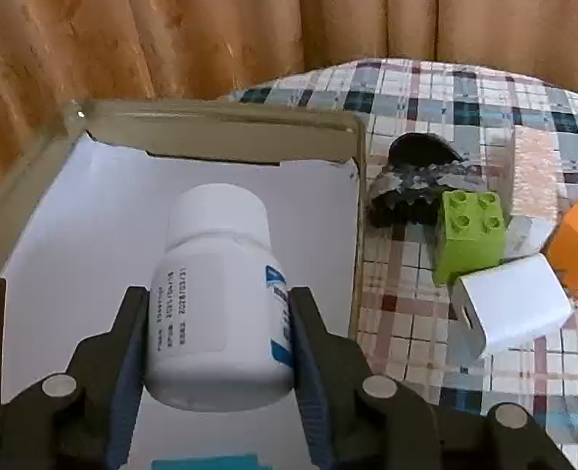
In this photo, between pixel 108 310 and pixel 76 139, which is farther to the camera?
pixel 76 139

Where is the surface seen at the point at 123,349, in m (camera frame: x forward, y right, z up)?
(0.089, -0.034, -0.025)

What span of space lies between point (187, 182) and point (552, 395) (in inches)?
9.55

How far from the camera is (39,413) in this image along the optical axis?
67mm

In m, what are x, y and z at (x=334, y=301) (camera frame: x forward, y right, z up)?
(0.217, 0.022, -0.032)

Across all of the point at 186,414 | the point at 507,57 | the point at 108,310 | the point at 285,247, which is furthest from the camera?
the point at 507,57

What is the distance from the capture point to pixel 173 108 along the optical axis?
0.269 meters

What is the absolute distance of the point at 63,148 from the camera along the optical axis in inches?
10.71

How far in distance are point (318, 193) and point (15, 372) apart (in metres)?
0.194

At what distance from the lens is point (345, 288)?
221mm

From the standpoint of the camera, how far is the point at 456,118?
12.07 inches

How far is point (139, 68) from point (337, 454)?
62.6cm

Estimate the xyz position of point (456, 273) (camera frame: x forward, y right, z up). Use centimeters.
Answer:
(22.0, 8.6, -2.1)

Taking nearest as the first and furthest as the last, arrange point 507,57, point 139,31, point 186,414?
point 186,414 < point 507,57 < point 139,31

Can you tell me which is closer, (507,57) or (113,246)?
(113,246)

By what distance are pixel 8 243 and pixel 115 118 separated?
109 mm

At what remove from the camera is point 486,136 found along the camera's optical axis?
0.293 meters

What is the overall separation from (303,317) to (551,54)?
1.253 ft

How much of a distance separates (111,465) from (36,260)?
204 mm

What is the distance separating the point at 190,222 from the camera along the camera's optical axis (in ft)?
0.381

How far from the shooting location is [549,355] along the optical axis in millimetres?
195

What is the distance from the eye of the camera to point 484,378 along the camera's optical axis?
0.194 m

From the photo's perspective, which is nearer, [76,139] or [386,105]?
[76,139]
